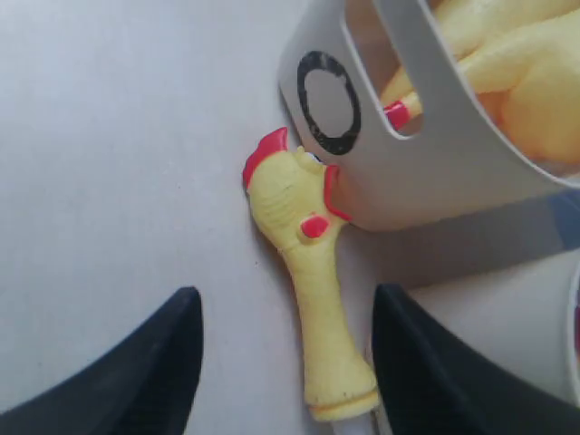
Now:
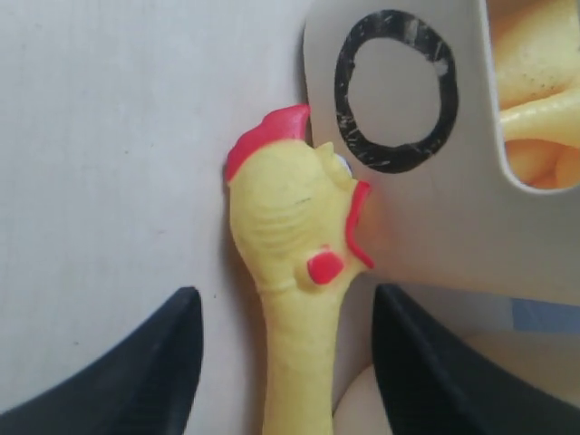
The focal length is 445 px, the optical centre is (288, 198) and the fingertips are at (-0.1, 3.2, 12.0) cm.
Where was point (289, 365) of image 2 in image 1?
[306, 292]
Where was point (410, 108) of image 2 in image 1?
[339, 108]
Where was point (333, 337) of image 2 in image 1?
[332, 268]
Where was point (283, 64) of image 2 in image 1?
[270, 104]
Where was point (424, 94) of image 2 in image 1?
[342, 98]
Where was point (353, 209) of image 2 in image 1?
[327, 184]
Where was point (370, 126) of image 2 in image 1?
[326, 127]
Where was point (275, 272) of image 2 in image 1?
[283, 237]
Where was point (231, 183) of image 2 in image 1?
[248, 189]
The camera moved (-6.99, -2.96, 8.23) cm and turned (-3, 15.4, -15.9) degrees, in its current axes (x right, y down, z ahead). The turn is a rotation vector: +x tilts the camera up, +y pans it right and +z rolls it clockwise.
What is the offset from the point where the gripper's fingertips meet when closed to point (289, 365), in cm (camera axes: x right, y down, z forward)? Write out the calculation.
Match in image 1: (306, 292)
Lens distortion: small
Without the rotation = (306, 292) rotated by (3, -15.4, 15.9) degrees = (162, 255)
Shift in x = 162 - 289 = -127 px
Pixels from centre = 162 - 288 = -126 px
Depth = (focal length × move right - pixels from centre × move ahead) / shift = (445 × (-6.99) - (-126) × 8.23) / (-127) = (-3110.55 - (-1036.98)) / (-127) = -2073.57 / (-127) = 16.3 cm
Right of the camera = (x - centre x) × depth / focal length = (289 - 288) × 16.3 / 445 = 0.0 cm
Down from the camera = (y - centre y) × depth / focal length = (365 - 198) × 16.3 / 445 = 6.1 cm
From the fingertips = (right, down, depth) - fingertips = (0.0, 6.1, 16.3) - (-0.1, 3.2, 12.0) = (0.1, 2.9, 4.3) cm
Between the fingers? no
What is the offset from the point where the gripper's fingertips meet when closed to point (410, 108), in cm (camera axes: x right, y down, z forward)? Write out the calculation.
Match in image 1: (339, 108)
Lens distortion: small
Without the rotation = (339, 108) rotated by (3, -15.4, 15.9) degrees = (246, 85)
Shift in x = 246 - 410 = -164 px
Pixels from centre = 246 - 288 = -42 px
Depth = (focal length × move right - pixels from centre × move ahead) / shift = (445 × (-6.99) - (-42) × 8.23) / (-164) = (-3110.55 - (-345.66)) / (-164) = -2764.89 / (-164) = 16.9 cm
Right of the camera = (x - centre x) × depth / focal length = (410 - 288) × 16.9 / 445 = 4.6 cm
Down from the camera = (y - centre y) × depth / focal length = (108 - 198) × 16.9 / 445 = -3.4 cm
From the fingertips = (right, down, depth) - fingertips = (4.6, -3.4, 16.9) - (-0.1, 3.2, 12.0) = (4.7, -6.6, 4.9) cm
Between the fingers? no
